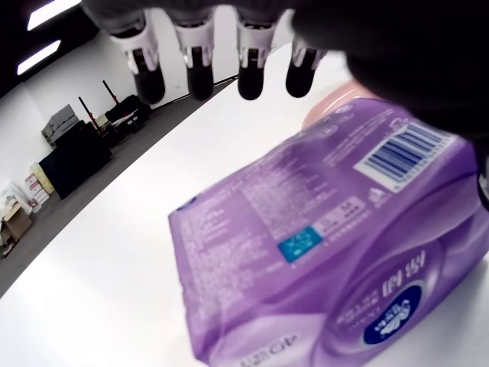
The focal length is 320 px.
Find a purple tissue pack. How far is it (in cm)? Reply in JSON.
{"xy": [322, 250], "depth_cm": 8.3}
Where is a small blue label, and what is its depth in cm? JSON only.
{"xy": [304, 240], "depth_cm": 9.0}
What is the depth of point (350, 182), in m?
0.100
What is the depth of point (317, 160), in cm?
12.0
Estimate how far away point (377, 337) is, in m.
0.092
